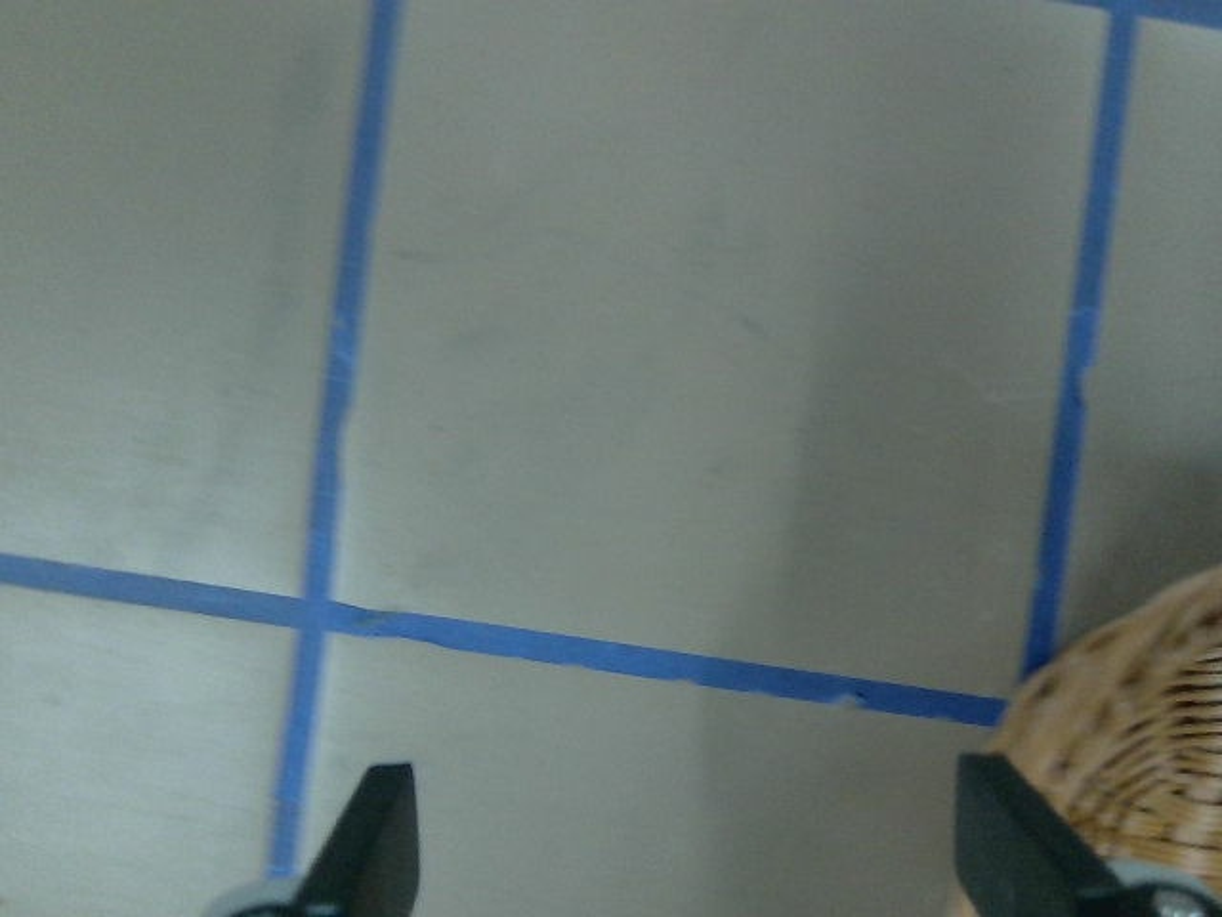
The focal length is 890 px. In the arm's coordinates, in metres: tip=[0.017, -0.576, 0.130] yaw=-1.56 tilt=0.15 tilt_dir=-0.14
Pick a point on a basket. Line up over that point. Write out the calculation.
Basket: at (1114, 730)
Where the gripper would land: (644, 650)
Gap right in the image ≈ 0.111 m
Gap up in the image ≈ -0.008 m
Image right, in the arm's axes = (cos(yaw), sin(yaw)) = (cos(-1.56), sin(-1.56)) = (0.011, -1.000)
Image up, in the arm's axes = (-sin(yaw), cos(yaw)) = (1.000, 0.011)
Move = gap right * image right + gap up * image up = 0.111 * (0.011, -1.000) + (-0.008) * (1.000, 0.011) = (-0.007, -0.111) m
New position = tip + move = (0.017, -0.576) + (-0.007, -0.111) = (0.010, -0.687) m
Distance to move = sqrt((-0.007)^2 + (-0.111)^2) = 0.111 m
Lined up before the move (within 0.02 m)? 0.111 >= 0.02, so no
